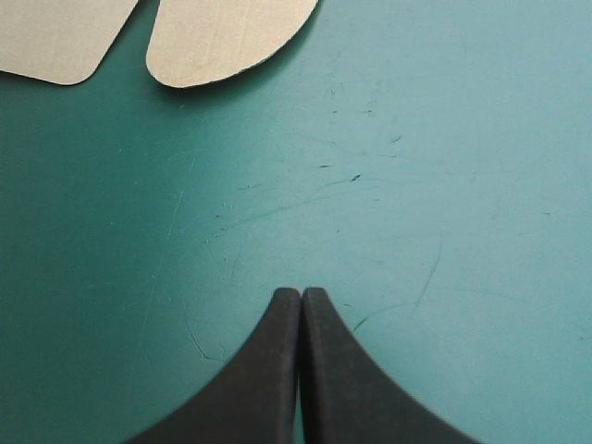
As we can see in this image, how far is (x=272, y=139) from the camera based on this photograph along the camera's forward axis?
0.261 metres

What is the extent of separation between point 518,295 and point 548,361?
33 millimetres

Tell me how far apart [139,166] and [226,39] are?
9.0cm

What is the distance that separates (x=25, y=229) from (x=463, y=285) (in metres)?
0.235

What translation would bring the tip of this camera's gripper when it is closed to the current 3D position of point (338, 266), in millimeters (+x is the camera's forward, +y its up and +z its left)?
(119, -3, -21)

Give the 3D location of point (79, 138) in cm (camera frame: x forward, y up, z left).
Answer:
(26.3, 3.6, 12.4)

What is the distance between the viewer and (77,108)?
26.9cm

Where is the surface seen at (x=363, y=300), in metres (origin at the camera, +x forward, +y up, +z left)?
(0.236, -0.052, -0.035)

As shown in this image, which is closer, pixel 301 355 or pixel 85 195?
pixel 301 355

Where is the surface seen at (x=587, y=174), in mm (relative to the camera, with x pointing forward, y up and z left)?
(251, 14, -159)

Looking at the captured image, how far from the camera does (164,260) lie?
0.244 meters

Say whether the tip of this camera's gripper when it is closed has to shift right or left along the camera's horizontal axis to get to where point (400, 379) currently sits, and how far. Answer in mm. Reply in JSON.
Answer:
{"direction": "right", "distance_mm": 51}

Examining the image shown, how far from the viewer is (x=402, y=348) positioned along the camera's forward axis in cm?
23.0

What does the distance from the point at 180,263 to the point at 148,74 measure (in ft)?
0.382

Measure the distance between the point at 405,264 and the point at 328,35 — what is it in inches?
5.65

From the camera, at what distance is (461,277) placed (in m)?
0.238

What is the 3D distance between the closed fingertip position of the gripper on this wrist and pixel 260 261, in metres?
0.122

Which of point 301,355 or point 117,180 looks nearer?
point 301,355

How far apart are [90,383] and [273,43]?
206mm

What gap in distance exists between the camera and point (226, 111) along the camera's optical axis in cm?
26.6

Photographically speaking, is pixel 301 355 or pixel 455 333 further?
pixel 455 333

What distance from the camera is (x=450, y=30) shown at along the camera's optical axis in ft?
0.909

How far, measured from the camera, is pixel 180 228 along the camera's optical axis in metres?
0.248

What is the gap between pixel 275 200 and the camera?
0.252 meters

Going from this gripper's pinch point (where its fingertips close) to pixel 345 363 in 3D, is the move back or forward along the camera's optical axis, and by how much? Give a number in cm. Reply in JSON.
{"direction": "back", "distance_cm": 4.0}
